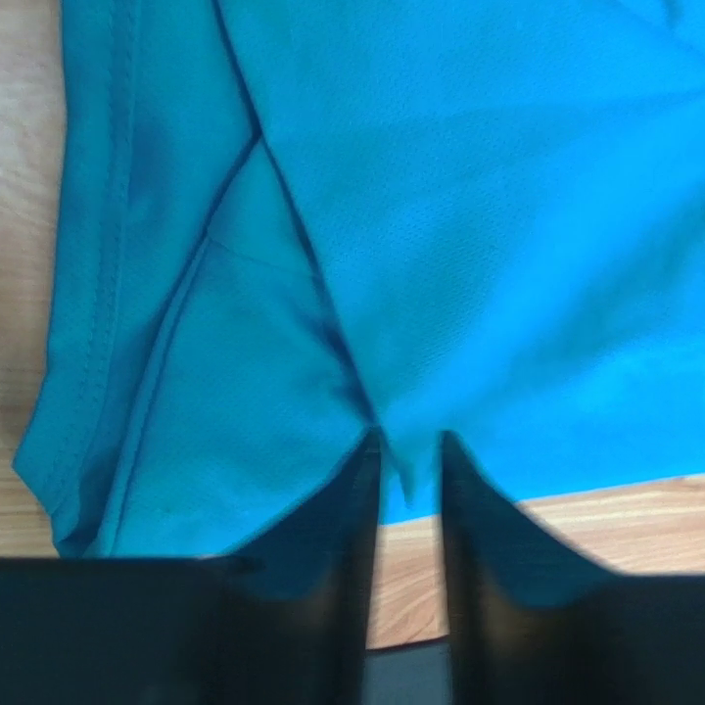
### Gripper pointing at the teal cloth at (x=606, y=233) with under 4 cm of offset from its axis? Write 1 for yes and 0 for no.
0

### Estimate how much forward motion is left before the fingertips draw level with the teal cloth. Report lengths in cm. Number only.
7.8

